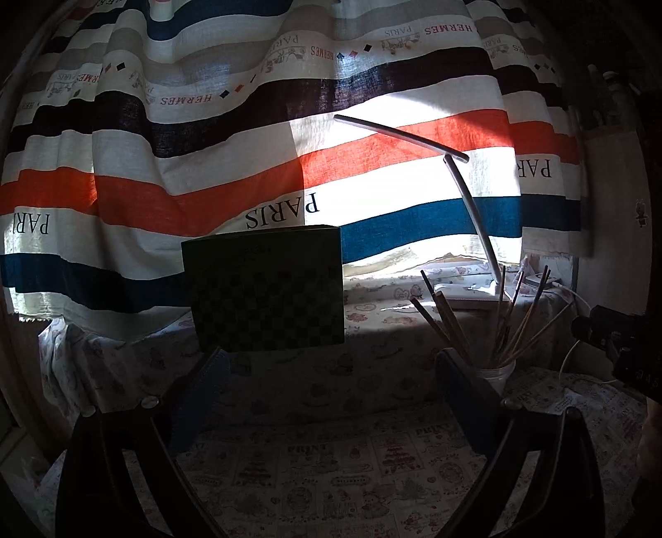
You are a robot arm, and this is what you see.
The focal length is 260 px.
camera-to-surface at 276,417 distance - 13 in
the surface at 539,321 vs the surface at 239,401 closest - the surface at 239,401
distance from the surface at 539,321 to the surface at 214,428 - 24 in
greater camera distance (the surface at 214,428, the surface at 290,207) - the surface at 290,207
